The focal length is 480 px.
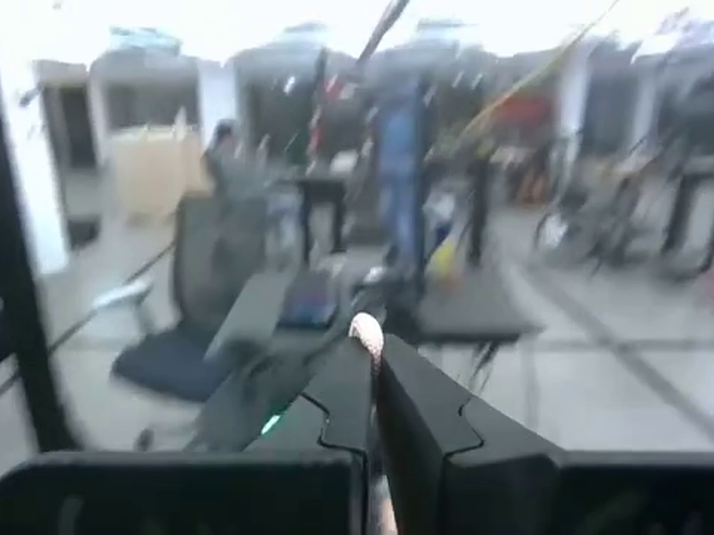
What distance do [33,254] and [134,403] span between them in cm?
203.0

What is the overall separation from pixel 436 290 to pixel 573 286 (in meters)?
3.155

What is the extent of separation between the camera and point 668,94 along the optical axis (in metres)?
3.949

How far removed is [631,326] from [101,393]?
3.352 metres

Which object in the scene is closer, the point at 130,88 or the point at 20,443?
the point at 20,443

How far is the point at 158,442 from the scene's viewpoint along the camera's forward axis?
79.16 inches

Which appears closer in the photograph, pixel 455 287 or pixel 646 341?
pixel 455 287

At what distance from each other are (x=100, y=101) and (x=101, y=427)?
2745 millimetres

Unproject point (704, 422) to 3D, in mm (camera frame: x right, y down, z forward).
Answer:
(1701, 764, 2469)

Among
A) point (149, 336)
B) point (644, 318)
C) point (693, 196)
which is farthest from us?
point (693, 196)

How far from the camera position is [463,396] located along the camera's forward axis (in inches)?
2.99

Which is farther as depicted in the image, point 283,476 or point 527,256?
point 527,256

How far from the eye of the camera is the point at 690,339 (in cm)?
326.0

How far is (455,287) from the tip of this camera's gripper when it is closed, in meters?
1.304

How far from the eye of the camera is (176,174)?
3.752 metres

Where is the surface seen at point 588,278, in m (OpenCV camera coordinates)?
(1.958, 0.096, 4.239)

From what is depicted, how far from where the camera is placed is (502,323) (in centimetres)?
117.8

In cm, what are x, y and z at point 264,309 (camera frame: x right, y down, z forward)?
(-26.0, 11.8, 133.4)

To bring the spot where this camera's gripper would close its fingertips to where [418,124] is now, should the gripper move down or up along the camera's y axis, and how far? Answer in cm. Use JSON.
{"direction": "up", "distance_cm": 31.3}

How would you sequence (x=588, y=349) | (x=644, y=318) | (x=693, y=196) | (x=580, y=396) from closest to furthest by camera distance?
(x=580, y=396) < (x=588, y=349) < (x=644, y=318) < (x=693, y=196)

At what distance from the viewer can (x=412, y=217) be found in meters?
1.045

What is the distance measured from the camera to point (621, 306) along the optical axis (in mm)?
3706

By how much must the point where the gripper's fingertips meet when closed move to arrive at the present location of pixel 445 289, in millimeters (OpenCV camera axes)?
(240, 41, 1258)

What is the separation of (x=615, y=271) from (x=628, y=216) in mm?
490

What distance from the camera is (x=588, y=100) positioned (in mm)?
4180

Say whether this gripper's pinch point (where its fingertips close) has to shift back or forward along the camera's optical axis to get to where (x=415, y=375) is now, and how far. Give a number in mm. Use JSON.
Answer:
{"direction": "back", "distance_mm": 25}

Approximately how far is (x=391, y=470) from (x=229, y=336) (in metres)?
1.136
